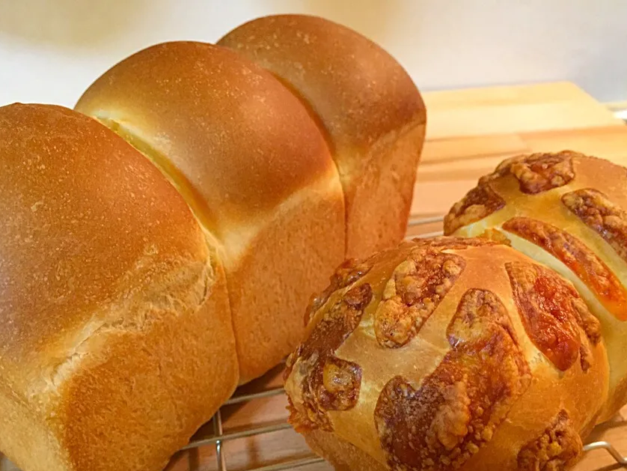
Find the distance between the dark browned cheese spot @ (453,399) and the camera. It's about 12.2 inches away.
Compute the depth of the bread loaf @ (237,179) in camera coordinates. Close to 15.2 inches.
